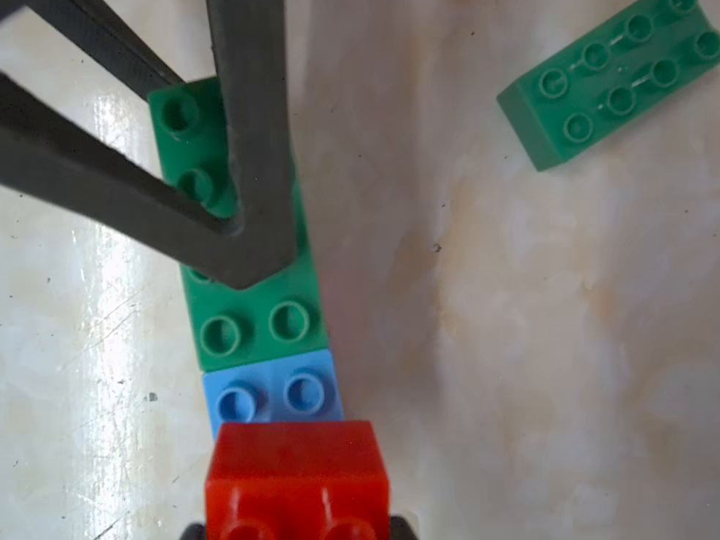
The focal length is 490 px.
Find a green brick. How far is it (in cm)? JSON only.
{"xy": [659, 46], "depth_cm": 16.8}
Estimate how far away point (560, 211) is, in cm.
18.8
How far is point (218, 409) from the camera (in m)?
0.113
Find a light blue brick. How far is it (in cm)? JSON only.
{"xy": [284, 389], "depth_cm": 11.3}
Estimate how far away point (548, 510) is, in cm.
19.1
